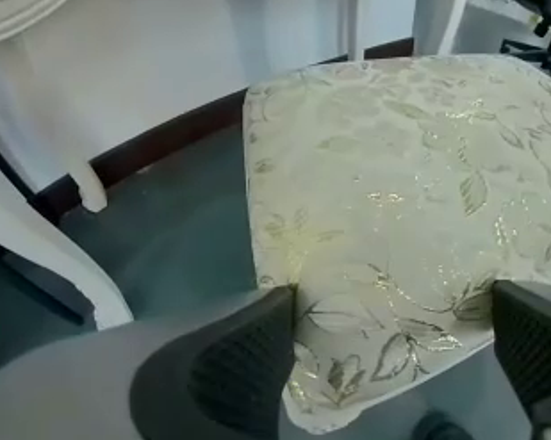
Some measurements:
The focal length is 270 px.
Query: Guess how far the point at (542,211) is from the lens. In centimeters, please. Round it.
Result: 8
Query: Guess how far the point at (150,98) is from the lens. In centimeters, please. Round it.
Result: 72
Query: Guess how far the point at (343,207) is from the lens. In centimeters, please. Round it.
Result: 11
